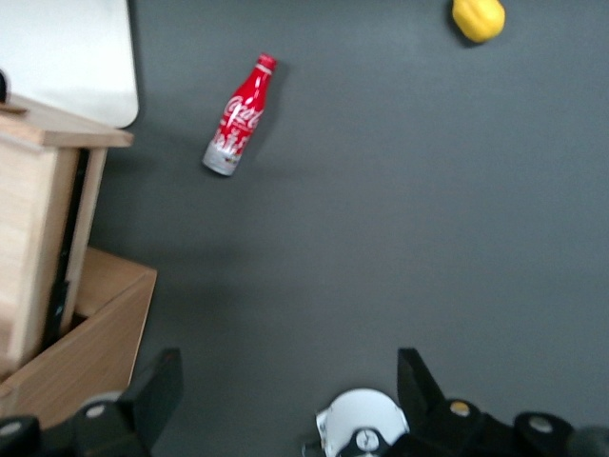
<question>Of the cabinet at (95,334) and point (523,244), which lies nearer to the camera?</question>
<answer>cabinet at (95,334)</answer>
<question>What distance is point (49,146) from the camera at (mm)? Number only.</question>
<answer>335</answer>
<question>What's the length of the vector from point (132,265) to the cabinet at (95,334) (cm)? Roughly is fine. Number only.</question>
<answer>18</answer>
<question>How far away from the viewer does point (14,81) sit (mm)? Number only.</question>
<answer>594</answer>
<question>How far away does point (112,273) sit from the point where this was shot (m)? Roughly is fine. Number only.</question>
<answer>0.62</answer>
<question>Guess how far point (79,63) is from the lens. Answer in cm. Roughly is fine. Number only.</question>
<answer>58</answer>
